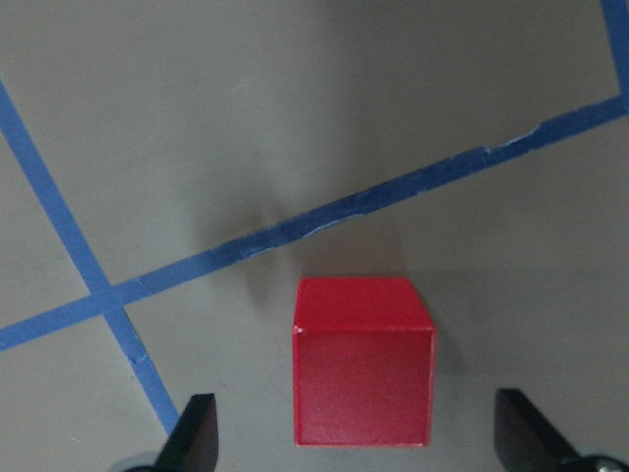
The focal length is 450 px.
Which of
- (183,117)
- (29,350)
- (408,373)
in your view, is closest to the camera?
(408,373)

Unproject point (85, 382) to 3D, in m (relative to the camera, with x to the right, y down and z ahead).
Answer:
(-0.106, 0.066, 0.205)

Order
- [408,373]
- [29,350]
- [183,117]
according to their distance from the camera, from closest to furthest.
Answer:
1. [408,373]
2. [183,117]
3. [29,350]

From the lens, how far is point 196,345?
0.657 ft

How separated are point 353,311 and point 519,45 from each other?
0.12 meters

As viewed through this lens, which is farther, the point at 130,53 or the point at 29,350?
the point at 29,350

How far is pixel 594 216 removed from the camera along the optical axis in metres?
0.18

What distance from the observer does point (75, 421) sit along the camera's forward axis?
21.0cm

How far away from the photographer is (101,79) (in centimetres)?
17.1

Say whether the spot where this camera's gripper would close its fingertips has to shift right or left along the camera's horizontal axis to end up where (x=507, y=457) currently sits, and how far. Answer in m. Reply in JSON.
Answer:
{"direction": "right", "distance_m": 0.045}

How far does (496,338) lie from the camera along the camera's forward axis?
0.653 ft

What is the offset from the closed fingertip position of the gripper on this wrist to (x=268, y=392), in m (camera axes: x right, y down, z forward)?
(-0.035, 0.013, 0.046)

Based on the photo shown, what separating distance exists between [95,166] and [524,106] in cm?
16.8

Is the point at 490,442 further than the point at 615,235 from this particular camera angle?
Yes

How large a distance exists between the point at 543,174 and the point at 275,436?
0.16m

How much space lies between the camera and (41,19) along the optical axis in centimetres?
16.6

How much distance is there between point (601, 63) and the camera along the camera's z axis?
0.555 feet

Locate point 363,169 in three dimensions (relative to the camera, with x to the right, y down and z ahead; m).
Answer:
(0.018, -0.026, 0.180)

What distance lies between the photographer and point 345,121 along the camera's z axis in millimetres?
175

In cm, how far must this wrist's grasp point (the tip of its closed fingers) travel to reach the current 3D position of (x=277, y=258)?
6.4

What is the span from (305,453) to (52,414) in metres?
0.12

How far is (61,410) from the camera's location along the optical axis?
20.9cm

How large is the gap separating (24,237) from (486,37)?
7.83 inches

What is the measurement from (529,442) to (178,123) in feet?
0.52

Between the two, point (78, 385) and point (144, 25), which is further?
point (78, 385)

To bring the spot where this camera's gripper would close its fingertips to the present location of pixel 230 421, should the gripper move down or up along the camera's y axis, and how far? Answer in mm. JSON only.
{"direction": "down", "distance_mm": 28}

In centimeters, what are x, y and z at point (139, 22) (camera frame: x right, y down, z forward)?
(-6.6, -7.8, 16.6)
